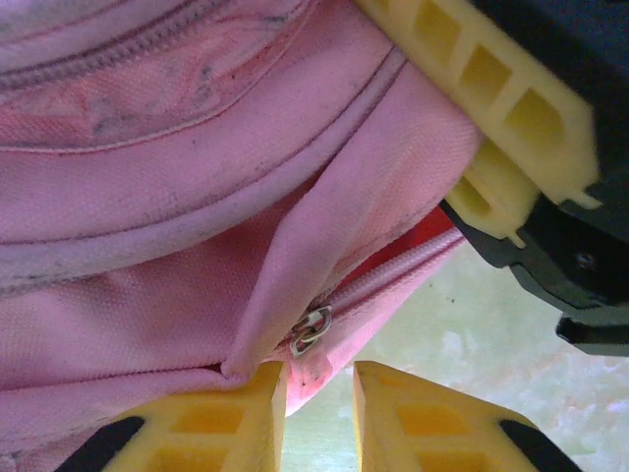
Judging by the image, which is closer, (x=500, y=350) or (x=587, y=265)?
(x=587, y=265)

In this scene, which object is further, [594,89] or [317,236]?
[317,236]

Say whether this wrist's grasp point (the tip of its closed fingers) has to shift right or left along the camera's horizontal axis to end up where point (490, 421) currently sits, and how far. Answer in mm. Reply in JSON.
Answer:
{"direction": "right", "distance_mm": 28}

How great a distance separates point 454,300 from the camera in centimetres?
22.8

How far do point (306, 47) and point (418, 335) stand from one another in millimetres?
180

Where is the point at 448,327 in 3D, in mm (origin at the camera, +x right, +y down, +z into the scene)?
(78, 54, 225)

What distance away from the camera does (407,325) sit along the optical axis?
219mm

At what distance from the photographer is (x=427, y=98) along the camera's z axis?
0.252 feet

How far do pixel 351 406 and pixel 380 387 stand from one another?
0.470ft

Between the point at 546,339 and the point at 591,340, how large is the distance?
16.3cm

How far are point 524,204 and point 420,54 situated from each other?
3.6 centimetres

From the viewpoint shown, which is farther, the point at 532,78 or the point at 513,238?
the point at 513,238

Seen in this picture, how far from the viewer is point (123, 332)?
79 mm

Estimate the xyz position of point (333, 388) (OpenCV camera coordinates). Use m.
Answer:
(0.010, 0.081, 0.203)

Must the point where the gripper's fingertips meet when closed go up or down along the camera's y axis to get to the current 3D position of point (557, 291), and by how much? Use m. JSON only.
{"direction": "up", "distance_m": 0.018}

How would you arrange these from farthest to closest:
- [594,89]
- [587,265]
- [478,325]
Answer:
1. [478,325]
2. [587,265]
3. [594,89]

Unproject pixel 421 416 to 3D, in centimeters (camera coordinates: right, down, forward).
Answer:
(2.0, 3.3, 7.1)

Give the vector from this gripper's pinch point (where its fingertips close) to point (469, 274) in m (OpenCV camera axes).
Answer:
(0.092, -0.006, 0.137)

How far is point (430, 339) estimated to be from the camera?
0.221m

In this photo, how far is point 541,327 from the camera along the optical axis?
9.43 inches

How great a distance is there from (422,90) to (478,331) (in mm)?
190

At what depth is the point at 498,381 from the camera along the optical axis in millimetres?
228

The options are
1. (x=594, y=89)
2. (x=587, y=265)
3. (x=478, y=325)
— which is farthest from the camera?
(x=478, y=325)

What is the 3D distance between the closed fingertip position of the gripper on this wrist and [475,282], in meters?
0.168

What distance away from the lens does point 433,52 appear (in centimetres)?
6.8

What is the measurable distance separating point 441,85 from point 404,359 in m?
0.176

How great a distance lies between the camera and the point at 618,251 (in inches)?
2.95
